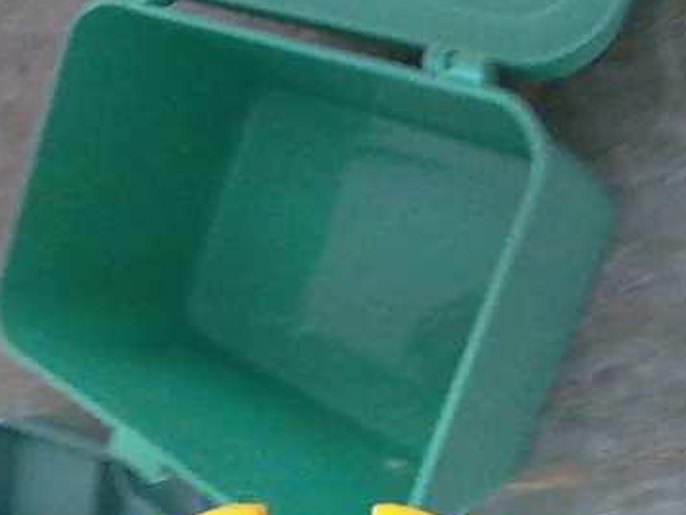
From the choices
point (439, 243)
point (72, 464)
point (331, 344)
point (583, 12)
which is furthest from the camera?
point (72, 464)

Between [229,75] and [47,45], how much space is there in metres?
0.206

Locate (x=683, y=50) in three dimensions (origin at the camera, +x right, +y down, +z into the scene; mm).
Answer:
(138, -84, 307)

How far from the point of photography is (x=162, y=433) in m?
0.286

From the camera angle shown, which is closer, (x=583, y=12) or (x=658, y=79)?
(x=583, y=12)

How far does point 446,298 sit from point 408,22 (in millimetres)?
145

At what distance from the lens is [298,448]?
0.320 meters

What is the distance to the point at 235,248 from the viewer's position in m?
0.414

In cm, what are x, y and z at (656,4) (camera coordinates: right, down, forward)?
(13.0, -10.5, 31.3)

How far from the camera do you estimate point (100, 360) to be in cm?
33.6

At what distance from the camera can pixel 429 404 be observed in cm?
34.9

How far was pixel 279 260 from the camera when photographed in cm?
39.9

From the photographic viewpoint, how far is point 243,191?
41.5cm

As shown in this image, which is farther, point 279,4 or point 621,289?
point 621,289

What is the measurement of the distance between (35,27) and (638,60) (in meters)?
0.408

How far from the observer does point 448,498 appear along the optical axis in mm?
247

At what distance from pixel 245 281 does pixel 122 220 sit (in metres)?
0.076

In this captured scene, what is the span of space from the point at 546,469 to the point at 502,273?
149mm

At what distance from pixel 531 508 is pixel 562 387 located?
54mm

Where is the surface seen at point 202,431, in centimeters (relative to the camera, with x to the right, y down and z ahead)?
(-5.7, 7.0, 30.2)

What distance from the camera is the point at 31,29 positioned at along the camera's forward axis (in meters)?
0.526

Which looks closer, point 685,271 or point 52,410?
point 685,271

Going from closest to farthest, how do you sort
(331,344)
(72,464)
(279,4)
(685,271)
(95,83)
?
(279,4) → (685,271) → (95,83) → (331,344) → (72,464)
